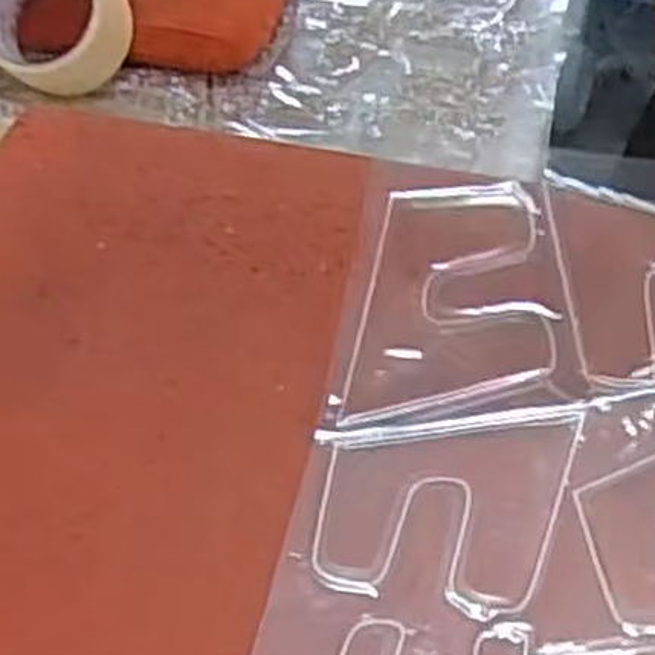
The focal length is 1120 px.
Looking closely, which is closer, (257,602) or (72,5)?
(257,602)

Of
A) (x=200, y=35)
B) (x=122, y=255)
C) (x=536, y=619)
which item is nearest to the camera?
(x=536, y=619)

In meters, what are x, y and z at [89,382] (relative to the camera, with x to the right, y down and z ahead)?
(-0.111, 0.026, 0.531)

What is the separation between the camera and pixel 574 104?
5.258 ft

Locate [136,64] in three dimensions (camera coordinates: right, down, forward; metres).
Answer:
(-0.133, -0.183, 0.797)

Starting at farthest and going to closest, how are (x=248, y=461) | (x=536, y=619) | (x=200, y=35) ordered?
(x=200, y=35) > (x=248, y=461) > (x=536, y=619)

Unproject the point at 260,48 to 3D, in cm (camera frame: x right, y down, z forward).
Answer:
(-4.6, -19.5, 79.2)

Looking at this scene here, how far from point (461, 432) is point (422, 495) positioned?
3.7 cm

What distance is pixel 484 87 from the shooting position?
783 millimetres

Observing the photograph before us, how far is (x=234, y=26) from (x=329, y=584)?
448 mm

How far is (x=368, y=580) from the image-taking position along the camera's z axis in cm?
46.3

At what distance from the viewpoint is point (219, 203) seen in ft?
1.975

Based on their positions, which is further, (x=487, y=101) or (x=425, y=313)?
(x=487, y=101)

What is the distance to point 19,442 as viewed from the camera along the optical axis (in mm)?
508

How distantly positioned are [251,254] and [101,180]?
0.100m

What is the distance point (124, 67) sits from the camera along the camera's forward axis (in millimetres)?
798

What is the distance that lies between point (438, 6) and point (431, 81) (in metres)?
0.083

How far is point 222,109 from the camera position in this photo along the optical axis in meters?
0.766

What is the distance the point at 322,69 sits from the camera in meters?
0.793

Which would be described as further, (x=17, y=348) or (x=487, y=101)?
(x=487, y=101)

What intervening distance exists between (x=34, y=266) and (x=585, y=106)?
1.188 m

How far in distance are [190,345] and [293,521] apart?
11.0 cm

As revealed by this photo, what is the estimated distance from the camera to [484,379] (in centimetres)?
51.3
